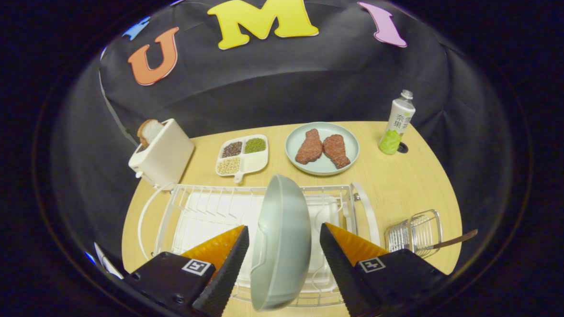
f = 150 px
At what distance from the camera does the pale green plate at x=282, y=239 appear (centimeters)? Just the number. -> 9.6
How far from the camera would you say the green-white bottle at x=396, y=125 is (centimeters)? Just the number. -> 30.4
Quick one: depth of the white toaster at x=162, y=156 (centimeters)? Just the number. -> 34.1
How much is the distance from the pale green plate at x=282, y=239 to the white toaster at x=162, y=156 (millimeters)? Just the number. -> 427
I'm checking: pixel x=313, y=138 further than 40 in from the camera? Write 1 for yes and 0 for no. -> 0
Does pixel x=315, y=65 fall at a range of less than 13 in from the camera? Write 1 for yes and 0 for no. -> 0
